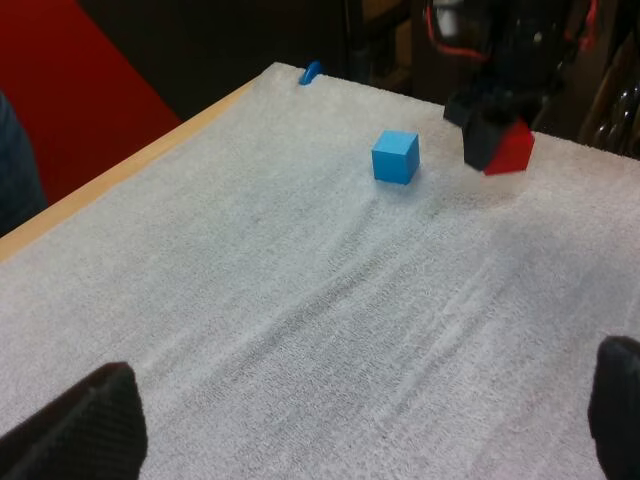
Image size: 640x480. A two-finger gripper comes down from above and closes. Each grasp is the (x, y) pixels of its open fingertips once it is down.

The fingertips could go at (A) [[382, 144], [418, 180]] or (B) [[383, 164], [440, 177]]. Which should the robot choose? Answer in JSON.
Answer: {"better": "A", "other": "finger_hits_object"}

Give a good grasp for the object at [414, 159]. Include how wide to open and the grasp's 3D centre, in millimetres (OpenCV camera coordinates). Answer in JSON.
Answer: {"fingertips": [[369, 156], [424, 167]], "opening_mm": 62, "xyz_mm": [67, -92, 636]}

